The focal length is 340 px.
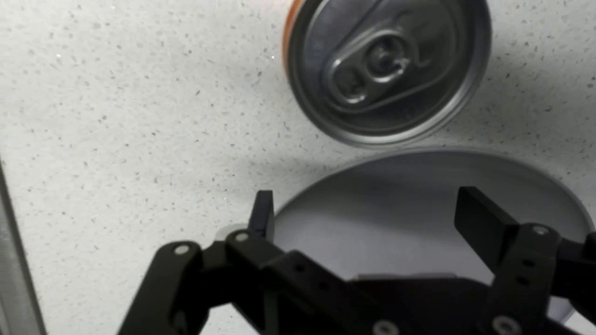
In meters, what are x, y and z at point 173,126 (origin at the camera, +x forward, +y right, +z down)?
(0.218, -0.082, -0.024)

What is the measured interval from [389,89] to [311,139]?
0.125 meters

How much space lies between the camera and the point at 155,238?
26.9 centimetres

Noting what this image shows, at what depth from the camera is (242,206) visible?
24.9 centimetres

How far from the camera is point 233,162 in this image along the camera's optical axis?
23.1 centimetres

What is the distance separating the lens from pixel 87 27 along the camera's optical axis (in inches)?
7.41

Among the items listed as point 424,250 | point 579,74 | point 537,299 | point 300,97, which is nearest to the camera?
point 537,299

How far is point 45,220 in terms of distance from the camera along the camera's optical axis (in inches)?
10.30

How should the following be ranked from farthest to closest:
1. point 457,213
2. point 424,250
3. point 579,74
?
1. point 424,250
2. point 579,74
3. point 457,213

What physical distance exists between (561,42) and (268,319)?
0.207m

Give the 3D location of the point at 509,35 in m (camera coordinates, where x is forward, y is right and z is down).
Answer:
(0.184, 0.113, -0.069)

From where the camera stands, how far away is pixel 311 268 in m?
0.090

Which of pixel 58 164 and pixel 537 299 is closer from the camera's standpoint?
pixel 537 299

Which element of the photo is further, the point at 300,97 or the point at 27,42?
the point at 27,42

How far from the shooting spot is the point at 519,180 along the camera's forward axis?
0.722 feet

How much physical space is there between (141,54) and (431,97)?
168 mm

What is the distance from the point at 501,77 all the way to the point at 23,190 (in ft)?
1.083

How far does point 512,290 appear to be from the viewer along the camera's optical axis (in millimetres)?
79

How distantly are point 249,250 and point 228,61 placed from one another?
0.128m

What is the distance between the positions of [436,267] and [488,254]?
14.7cm

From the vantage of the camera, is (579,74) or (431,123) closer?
(431,123)

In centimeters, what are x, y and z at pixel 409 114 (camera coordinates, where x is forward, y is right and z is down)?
(10.1, 3.2, -1.5)

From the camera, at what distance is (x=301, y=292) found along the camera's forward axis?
0.267 feet
